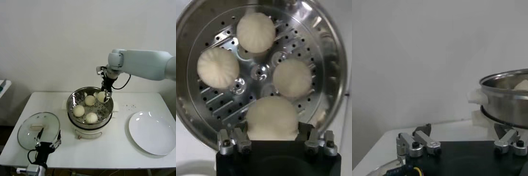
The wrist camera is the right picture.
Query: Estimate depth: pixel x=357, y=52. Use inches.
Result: 27.8 in
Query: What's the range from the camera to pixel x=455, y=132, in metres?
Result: 0.621 m
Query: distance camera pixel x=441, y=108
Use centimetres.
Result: 71.8 cm
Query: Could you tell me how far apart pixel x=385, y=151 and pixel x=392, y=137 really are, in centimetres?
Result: 10.7 cm
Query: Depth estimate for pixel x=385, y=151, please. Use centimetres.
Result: 56.7 cm
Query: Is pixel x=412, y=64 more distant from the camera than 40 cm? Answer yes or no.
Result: yes
